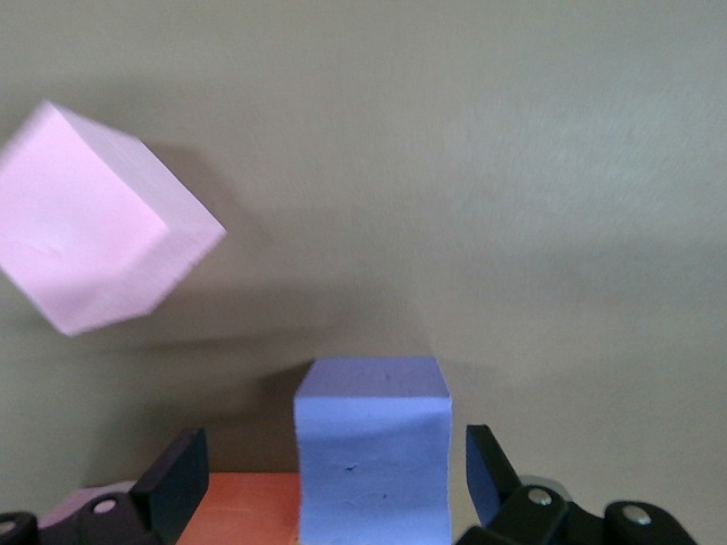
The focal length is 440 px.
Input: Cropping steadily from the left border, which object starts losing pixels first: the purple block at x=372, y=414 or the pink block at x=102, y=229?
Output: the pink block
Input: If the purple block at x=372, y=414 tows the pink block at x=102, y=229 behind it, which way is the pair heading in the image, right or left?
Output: right
